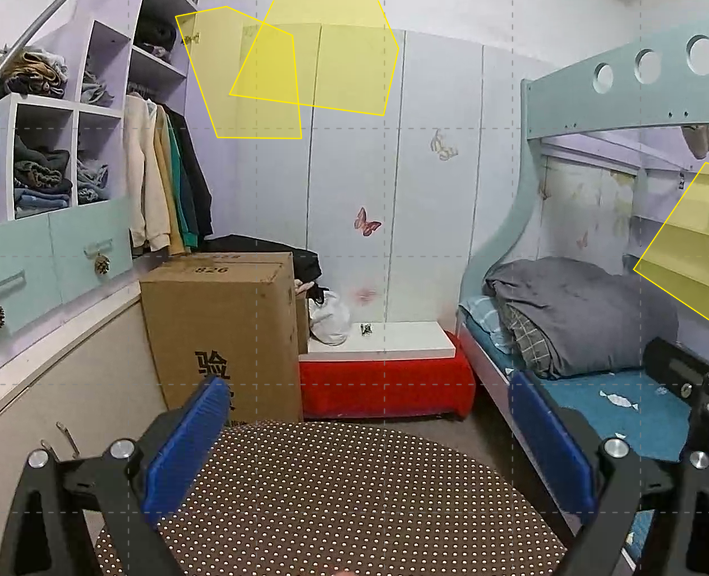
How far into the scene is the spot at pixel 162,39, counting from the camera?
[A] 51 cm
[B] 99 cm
B
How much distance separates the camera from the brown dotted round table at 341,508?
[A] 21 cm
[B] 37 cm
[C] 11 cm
B
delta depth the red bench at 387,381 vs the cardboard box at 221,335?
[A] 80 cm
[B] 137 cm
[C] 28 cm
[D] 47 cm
D
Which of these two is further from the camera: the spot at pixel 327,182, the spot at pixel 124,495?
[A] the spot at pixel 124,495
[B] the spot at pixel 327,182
B
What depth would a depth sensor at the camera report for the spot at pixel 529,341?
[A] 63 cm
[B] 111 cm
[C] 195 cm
B
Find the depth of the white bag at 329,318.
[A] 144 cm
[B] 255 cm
A
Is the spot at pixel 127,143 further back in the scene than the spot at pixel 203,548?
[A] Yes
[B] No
A
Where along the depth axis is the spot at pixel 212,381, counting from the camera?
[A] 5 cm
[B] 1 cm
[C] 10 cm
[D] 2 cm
C
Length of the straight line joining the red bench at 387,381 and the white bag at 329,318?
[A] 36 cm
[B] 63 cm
A
